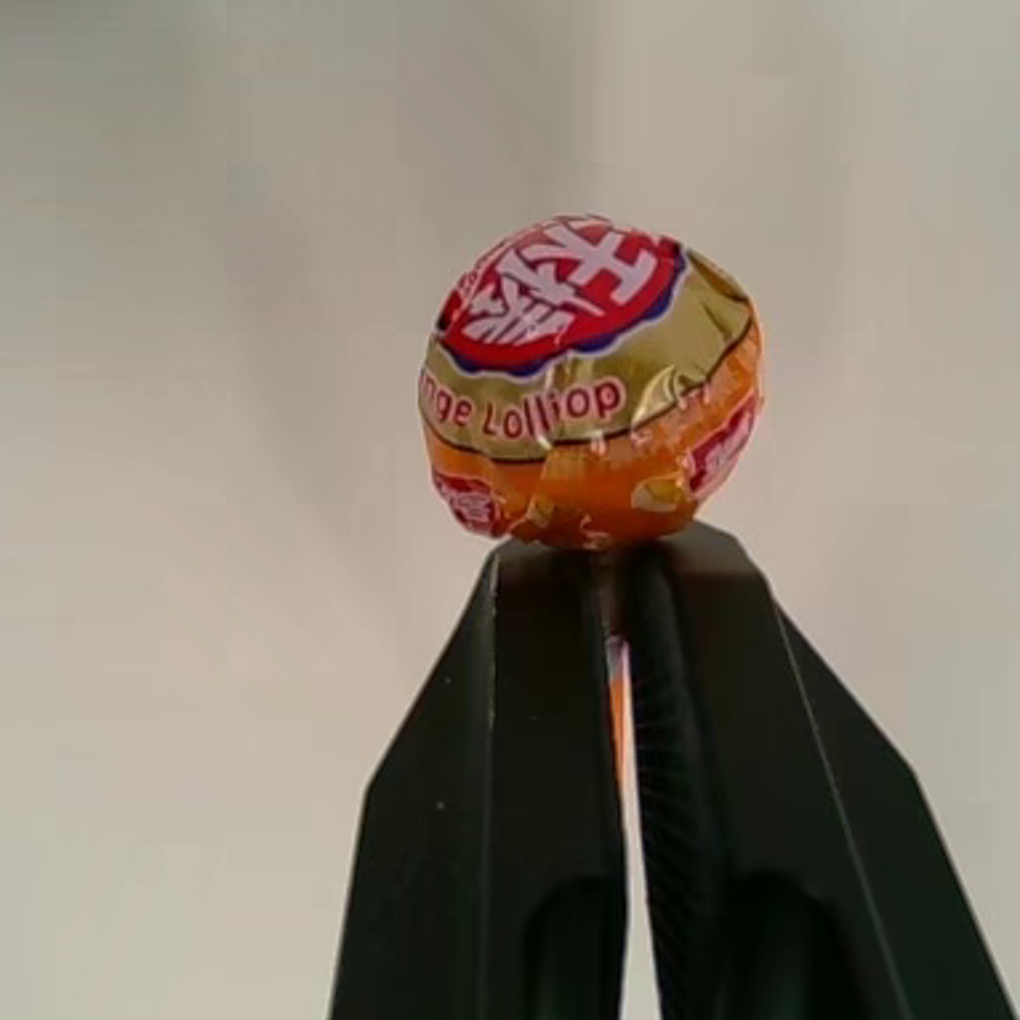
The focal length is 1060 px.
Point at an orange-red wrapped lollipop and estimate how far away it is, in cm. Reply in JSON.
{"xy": [589, 387], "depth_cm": 7.9}
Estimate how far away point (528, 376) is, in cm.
8.0
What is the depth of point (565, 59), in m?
0.144
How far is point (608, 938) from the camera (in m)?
0.061
